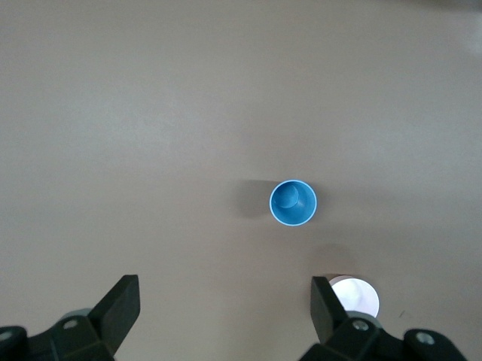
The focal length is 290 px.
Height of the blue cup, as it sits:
0.079 m
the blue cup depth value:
0.621 m
